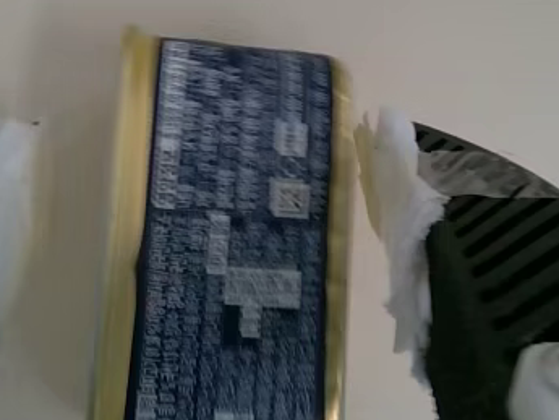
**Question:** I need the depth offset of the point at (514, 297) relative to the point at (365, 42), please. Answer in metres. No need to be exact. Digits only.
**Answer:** -0.12

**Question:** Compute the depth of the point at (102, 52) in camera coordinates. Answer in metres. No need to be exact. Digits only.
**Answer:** 0.19

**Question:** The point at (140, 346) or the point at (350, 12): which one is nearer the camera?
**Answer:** point at (140, 346)

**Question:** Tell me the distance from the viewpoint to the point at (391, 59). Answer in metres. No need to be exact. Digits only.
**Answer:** 0.20

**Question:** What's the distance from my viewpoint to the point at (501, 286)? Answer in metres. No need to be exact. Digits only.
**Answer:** 0.09

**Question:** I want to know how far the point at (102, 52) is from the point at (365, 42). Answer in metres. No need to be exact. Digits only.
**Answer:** 0.08

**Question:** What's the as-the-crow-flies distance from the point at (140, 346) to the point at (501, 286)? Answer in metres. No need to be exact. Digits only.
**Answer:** 0.06

